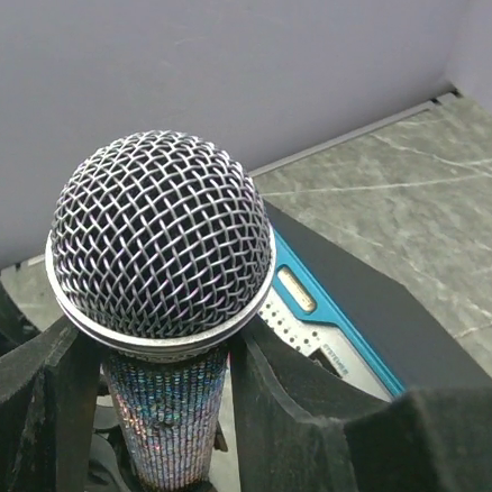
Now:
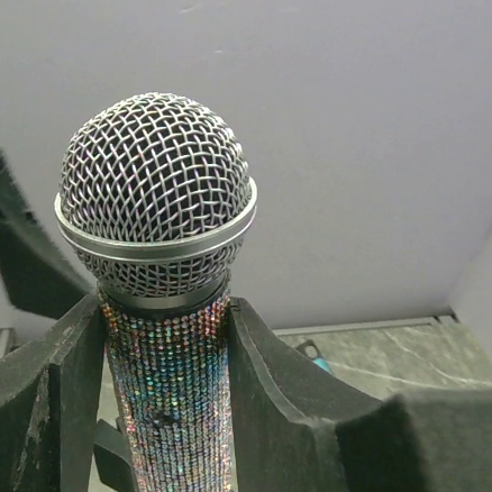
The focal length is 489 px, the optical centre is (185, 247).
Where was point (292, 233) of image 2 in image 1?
[225, 46]
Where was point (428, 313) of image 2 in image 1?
[424, 98]
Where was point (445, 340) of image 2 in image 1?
[448, 123]
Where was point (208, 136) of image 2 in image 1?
moved
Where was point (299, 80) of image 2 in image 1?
out of view
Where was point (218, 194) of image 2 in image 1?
moved
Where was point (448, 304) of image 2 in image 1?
[446, 79]
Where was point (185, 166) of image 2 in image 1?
moved
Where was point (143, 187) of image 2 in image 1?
moved
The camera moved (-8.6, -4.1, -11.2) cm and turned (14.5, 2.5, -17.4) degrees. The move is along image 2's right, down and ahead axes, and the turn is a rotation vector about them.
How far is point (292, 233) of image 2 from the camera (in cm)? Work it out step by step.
Match in image 1: (225, 46)
Lens distortion: small
With the camera's turn undone = (225, 46) rotated by (-14.5, -2.5, 17.4) degrees = (238, 195)
Shift in x = 238 - 292 = -54 px
Pixels from centre = 238 - 185 = 53 px
Depth = (focal length · move right - pixels from centre · move ahead) / shift = (489 · (-8.6) - 53 · (-11.2)) / (-54) = (-4205.4 - (-593.6)) / (-54) = -3611.8 / (-54) = 66.9 cm
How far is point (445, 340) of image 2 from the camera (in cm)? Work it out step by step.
Match in image 1: (448, 123)
Lens distortion: small
With the camera's turn undone = (448, 123) rotated by (-14.5, -2.5, 17.4) degrees = (424, 326)
Shift in x = 424 - 445 = -21 px
Pixels from centre = 424 - 185 = 239 px
Depth = (focal length · move right - pixels from centre · move ahead) / shift = (489 · (-8.6) - 239 · (-11.2)) / (-21) = (-4205.4 - (-2676.8)) / (-21) = -1528.6 / (-21) = 72.8 cm
